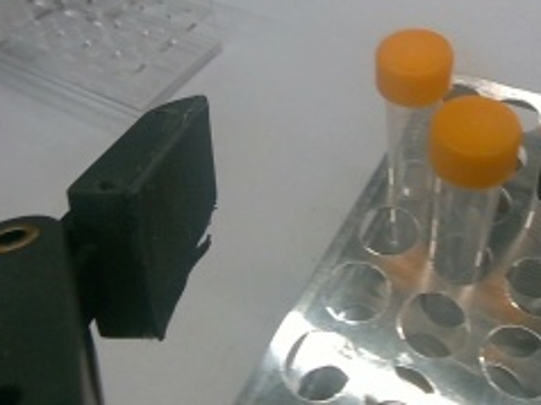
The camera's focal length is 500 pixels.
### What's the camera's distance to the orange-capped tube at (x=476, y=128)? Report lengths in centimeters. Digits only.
11.2

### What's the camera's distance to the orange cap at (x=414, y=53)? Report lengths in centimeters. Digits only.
13.0

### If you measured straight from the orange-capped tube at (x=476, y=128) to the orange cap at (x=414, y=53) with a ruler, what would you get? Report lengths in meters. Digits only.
0.030

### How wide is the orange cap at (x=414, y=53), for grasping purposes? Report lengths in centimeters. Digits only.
1.9

